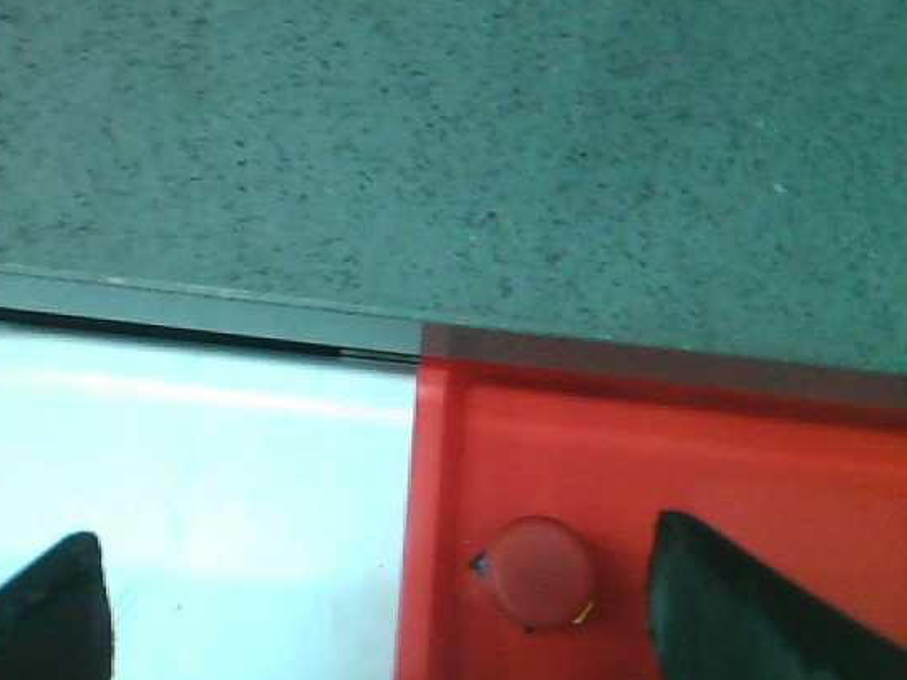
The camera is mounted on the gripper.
**Question:** Looking at the domed red button, how wide is it? Reply in plain English.
**Answer:** The real width of the domed red button is roughly 3.9 cm.

**Question:** Which one is farther, camera-wise: the domed red button or the red tray? Reply in plain English.
**Answer:** Of the domed red button and the red tray, the more distant from the viewpoint is the red tray.

